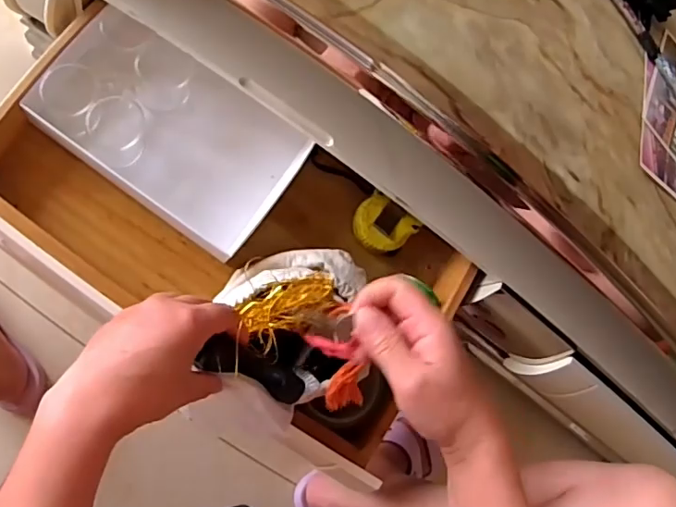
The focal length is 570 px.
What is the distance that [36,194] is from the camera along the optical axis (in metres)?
0.52

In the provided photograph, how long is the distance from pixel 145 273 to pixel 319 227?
18.9 centimetres

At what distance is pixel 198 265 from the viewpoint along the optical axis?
1.840 ft

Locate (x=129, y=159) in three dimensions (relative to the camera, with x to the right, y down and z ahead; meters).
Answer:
(-0.210, -0.097, 0.547)

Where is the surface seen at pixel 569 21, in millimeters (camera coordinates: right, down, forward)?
(174, -169, 372)

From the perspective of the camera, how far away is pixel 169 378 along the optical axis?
0.33 meters

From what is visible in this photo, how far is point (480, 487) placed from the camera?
34.0 centimetres

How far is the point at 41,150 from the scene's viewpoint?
20.83 inches

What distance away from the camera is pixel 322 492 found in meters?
0.65

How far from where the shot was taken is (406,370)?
0.35 meters

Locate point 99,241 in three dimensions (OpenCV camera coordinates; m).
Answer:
(-0.234, -0.012, 0.530)

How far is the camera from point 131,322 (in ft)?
1.10

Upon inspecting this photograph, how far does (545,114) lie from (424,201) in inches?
8.95

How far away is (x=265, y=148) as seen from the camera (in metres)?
0.61
